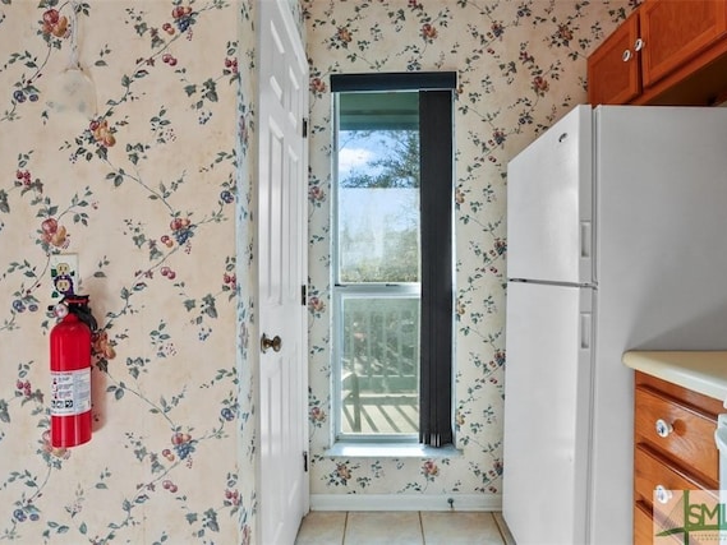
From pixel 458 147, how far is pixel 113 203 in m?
1.52

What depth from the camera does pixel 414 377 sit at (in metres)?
2.34

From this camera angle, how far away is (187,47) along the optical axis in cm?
122

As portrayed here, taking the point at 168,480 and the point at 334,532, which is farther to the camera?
the point at 334,532

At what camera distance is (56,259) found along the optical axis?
1251mm

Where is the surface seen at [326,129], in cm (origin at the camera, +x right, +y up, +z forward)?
(-17, 68, 222)

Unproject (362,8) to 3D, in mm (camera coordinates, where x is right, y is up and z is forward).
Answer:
(-5, 1244, 2200)

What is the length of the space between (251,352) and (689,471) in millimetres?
1141

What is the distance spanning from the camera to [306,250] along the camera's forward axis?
2154mm

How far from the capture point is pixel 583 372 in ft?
4.39

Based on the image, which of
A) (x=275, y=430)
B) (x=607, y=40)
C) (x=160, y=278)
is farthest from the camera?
(x=607, y=40)

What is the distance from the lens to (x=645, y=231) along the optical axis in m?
1.32

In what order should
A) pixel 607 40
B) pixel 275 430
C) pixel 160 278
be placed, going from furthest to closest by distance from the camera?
pixel 607 40
pixel 275 430
pixel 160 278

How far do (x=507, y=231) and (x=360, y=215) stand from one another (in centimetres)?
71

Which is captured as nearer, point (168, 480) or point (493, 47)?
point (168, 480)

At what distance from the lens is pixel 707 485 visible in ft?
3.35

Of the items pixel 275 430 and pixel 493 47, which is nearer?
pixel 275 430

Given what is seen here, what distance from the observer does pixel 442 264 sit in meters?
2.23

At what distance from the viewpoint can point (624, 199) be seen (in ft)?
4.34

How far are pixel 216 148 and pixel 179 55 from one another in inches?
10.3

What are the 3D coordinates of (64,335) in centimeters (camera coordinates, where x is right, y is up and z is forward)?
(-71, -15, 114)

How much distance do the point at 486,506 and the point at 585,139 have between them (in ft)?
5.62

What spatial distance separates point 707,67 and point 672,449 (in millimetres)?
1152
